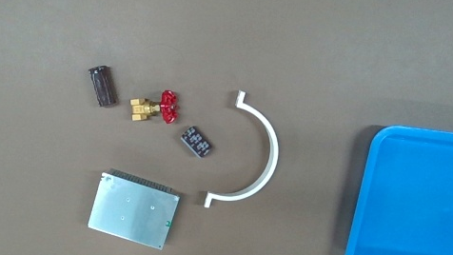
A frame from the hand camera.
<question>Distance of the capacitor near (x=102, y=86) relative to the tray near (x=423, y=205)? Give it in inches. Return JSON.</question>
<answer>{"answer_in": 22.6}</answer>
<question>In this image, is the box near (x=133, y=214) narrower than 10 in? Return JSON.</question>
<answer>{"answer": true}</answer>
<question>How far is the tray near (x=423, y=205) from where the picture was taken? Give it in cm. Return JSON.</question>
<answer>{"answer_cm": 62.4}</answer>
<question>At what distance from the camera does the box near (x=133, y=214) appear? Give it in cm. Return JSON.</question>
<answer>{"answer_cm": 60.3}</answer>
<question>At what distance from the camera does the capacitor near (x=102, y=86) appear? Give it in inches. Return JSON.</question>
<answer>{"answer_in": 22.8}</answer>
